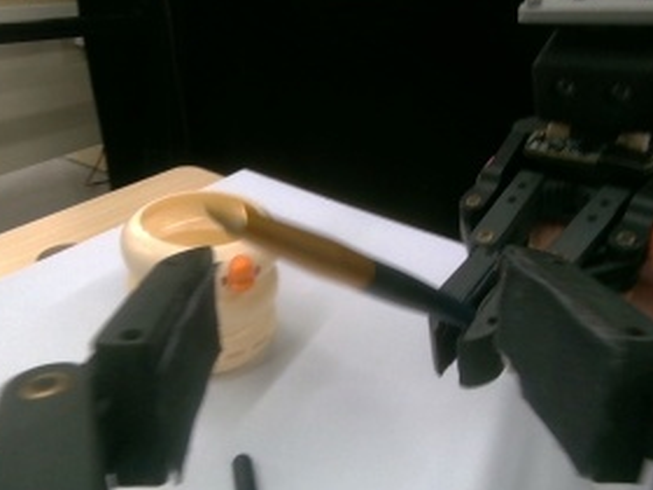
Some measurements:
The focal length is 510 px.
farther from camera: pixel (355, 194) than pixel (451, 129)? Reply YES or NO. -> YES
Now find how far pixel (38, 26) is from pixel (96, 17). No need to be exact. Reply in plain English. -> approx 15 centimeters
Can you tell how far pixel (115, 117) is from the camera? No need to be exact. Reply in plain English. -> Its depth is about 132 centimeters.
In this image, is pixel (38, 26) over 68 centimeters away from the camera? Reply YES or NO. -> YES
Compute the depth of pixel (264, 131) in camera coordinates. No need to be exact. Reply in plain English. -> Pixel (264, 131) sits about 128 centimeters away.
